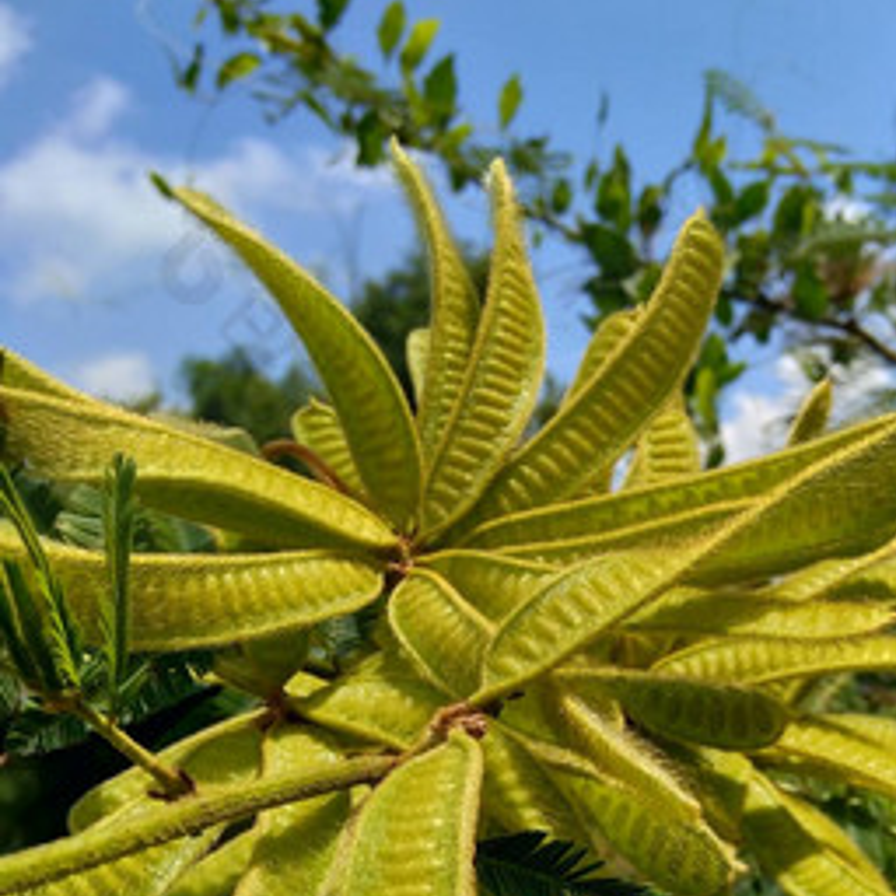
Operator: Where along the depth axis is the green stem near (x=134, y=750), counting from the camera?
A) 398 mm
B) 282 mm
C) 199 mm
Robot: C
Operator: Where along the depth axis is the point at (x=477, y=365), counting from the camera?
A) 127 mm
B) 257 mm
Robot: B
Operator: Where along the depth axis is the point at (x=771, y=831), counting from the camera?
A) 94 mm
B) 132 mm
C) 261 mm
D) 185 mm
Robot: C
